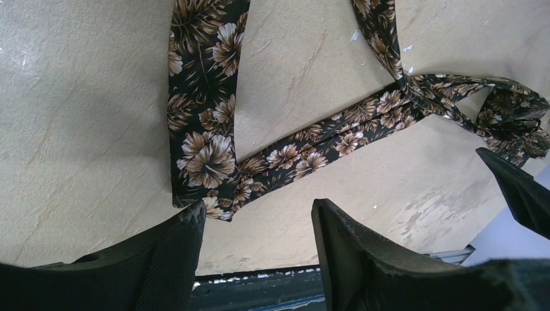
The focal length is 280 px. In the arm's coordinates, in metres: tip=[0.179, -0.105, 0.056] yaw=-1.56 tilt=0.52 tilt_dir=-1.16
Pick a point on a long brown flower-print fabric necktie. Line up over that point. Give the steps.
Long brown flower-print fabric necktie: pixel (213, 179)
Spot straight below the gripper: (231, 156)
Gap right in the image: about -0.019 m
Gap up in the image: about 0.007 m (measured parallel to the ground, though from here the point appears below the landing spot)
Image right, in the arm's axes = (cos(yaw), sin(yaw)) = (cos(-1.56), sin(-1.56)) = (0.011, -1.000)
Image up, in the arm's axes = (-sin(yaw), cos(yaw)) = (1.000, 0.011)
Move = gap right * image right + gap up * image up = -0.019 * (0.011, -1.000) + 0.007 * (1.000, 0.011) = (0.007, 0.019) m
Goal = tip + move = (0.179, -0.105) + (0.007, 0.019) = (0.186, -0.086) m
Distance to move = sqrt(0.007^2 + 0.019^2) = 0.02025 m
Lined up to begin with (within 0.02 m)? 0.02025 >= 0.02, so no
